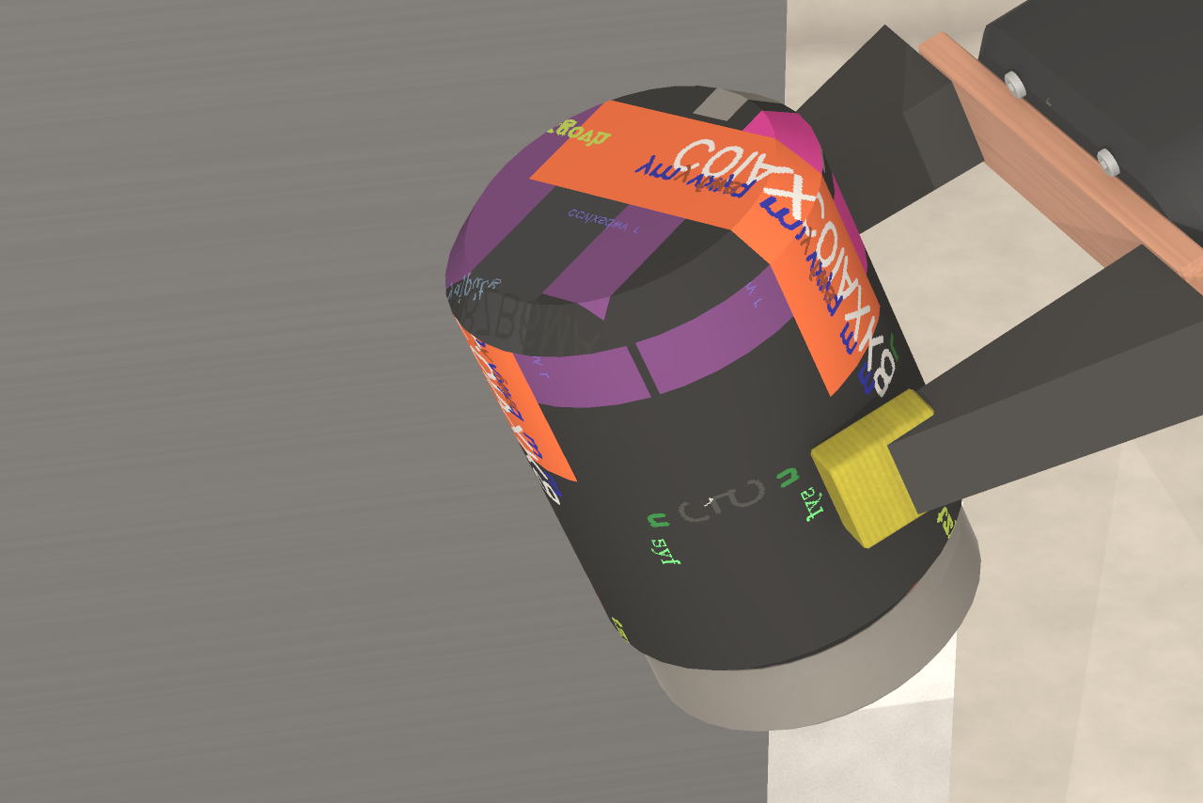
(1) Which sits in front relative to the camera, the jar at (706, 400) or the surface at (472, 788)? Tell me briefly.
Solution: Closer: the jar at (706, 400)
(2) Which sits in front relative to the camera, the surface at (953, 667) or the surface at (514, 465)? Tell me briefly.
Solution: Closer: the surface at (514, 465)
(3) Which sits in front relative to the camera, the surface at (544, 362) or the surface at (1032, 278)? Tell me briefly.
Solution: Closer: the surface at (544, 362)
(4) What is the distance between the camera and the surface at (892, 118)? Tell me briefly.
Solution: About 33.5in from the camera.
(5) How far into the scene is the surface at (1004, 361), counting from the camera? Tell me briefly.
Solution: 31.0in.
